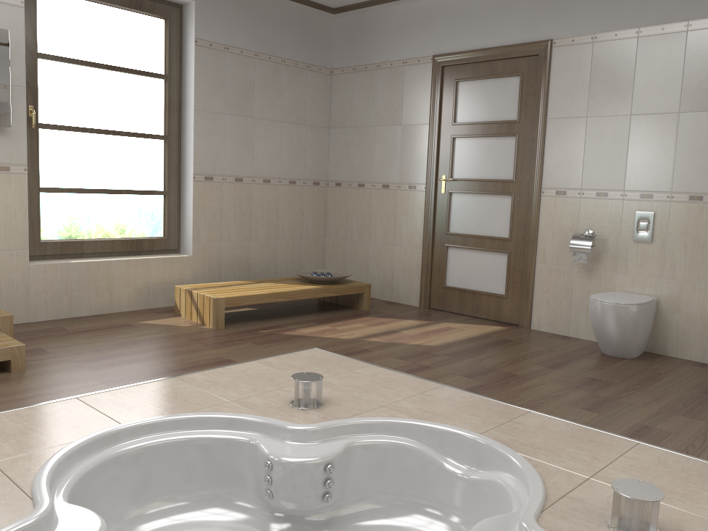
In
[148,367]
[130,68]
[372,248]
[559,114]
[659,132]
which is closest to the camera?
[148,367]

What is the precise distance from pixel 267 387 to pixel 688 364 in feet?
8.65

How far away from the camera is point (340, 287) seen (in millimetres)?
5152

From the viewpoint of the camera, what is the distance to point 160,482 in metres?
2.66

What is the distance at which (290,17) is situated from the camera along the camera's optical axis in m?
5.75

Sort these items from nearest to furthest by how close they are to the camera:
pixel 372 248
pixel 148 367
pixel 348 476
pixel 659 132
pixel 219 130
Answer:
pixel 348 476 < pixel 148 367 < pixel 659 132 < pixel 219 130 < pixel 372 248

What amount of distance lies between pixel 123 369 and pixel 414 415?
1594mm

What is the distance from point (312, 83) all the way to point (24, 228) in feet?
9.45

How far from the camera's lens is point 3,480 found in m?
2.13

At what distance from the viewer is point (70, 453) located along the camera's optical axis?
7.68 feet

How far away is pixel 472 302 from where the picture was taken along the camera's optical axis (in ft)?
17.2

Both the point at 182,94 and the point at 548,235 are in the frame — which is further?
the point at 182,94

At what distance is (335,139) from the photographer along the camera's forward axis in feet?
20.3

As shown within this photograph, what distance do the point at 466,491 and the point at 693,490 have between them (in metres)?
0.83

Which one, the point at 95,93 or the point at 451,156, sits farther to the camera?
the point at 451,156

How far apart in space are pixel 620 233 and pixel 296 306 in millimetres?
2595

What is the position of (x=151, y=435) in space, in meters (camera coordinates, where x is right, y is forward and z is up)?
(-0.84, 2.66, -0.70)

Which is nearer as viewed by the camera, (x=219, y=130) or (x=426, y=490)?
(x=426, y=490)

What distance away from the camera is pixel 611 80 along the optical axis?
435 centimetres

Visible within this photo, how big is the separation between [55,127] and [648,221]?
13.5ft

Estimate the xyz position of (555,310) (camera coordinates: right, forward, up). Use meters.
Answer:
(1.49, 4.73, -0.33)

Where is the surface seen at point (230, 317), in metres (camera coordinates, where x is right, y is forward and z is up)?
(-0.93, 4.85, -0.39)

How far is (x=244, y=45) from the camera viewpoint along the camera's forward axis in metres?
5.43
